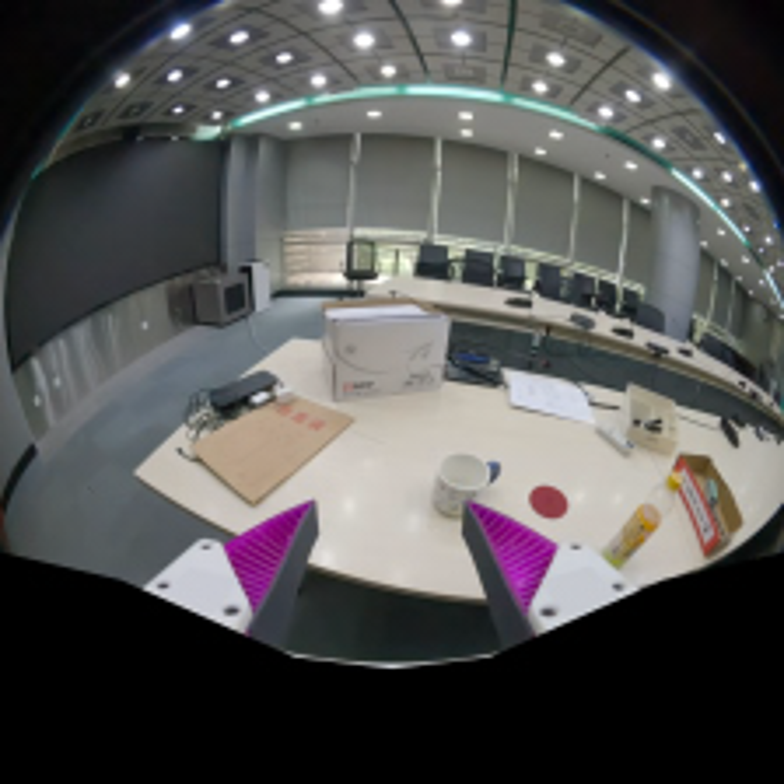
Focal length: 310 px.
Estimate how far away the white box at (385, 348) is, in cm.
83.4
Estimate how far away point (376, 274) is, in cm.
447.7
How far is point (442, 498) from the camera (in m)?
0.501
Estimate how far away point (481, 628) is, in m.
0.882
